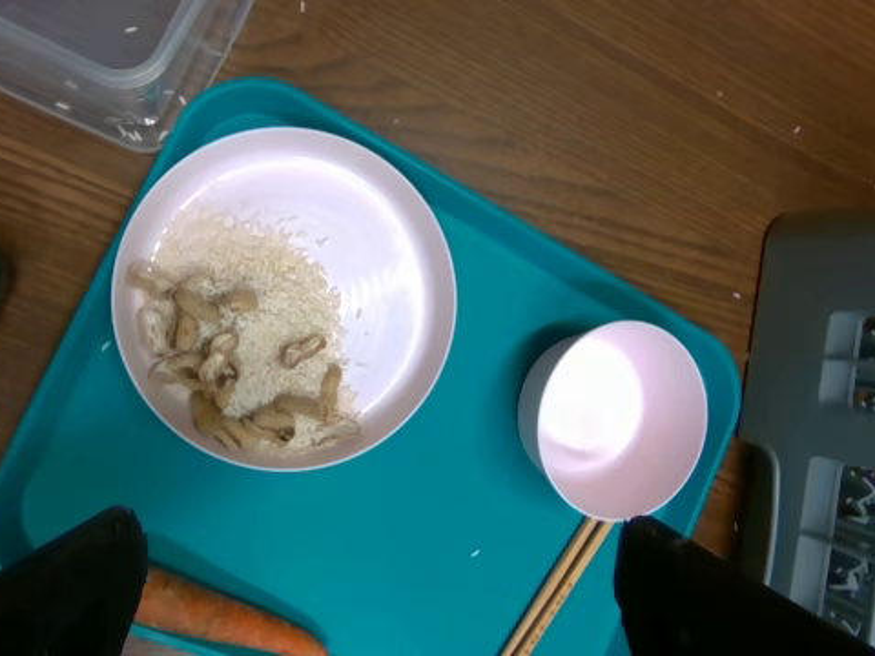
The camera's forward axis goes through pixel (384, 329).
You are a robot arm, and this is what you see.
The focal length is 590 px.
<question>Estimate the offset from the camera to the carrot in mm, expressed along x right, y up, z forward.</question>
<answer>(-103, -145, 306)</answer>
